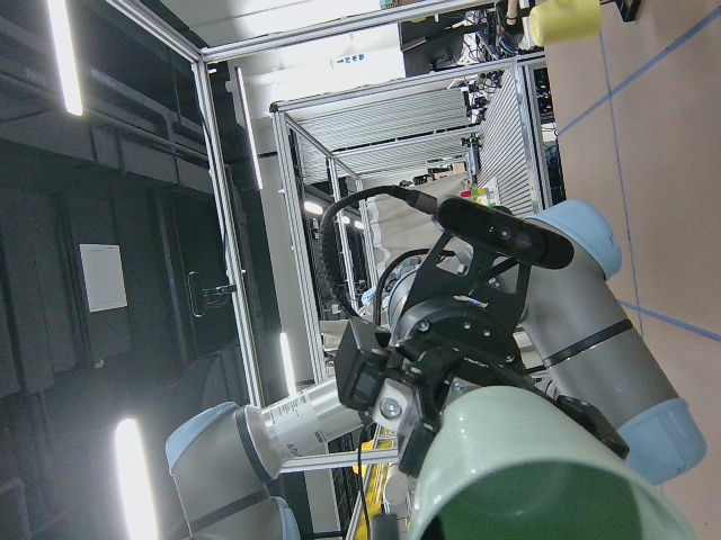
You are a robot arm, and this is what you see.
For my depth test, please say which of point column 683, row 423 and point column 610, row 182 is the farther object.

point column 610, row 182

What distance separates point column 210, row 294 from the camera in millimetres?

1442 mm

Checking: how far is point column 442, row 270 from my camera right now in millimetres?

367 mm

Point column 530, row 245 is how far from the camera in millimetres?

347 mm

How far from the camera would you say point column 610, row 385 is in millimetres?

406 mm

